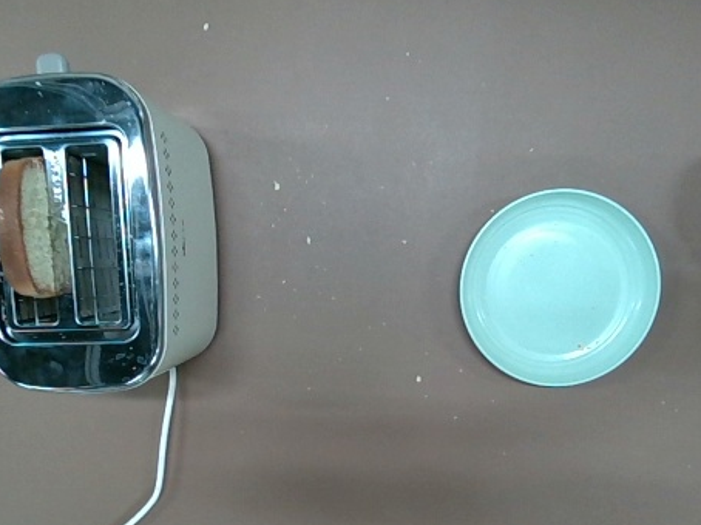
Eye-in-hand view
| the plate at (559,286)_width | 19.6 centimeters. |
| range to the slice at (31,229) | 43.0 centimeters. |
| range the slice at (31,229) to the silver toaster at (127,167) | 8.3 centimeters. |
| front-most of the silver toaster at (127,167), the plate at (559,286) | The silver toaster. |
